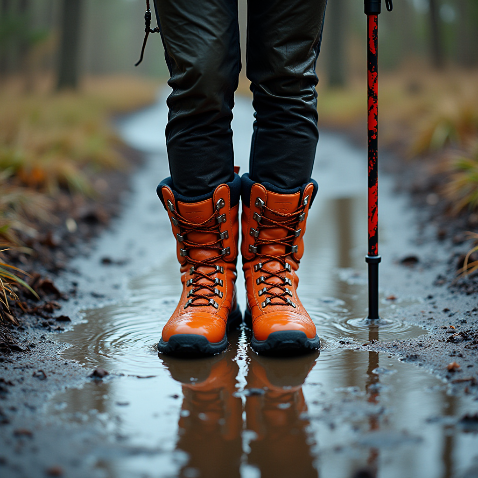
(1) Find the distance between the boot sole at column 200, row 340 and the black boot cuff at column 202, row 197. Tell me briefly.
Solution: I get 0.23 m.
(2) Point column 295, row 31 closer than 0.8 m to the lens?
Solution: nope
(3) For this image, determine the depth of the orange hiking boot at column 275, row 265. Tell me briefly.
Solution: Looks like 1.30 m.
(4) How far are the orange hiking boot at column 275, row 265 and the leather boot upper at column 204, row 263 from each other? Tell me briefly.
Solution: Around 0.12 m, point to point.
(5) I'm wondering how far point column 377, row 375 is from point column 210, row 134. Tell me briefly.
Solution: Around 0.45 m, point to point.
(6) How far apart are point column 295, row 31 and point column 404, row 385 in real space, point to point? Tell me briefly.
Solution: ~0.56 m
(7) Could you check if the black boot cuff at column 202, row 197 is closer to the camera than 2 m?
Solution: yep
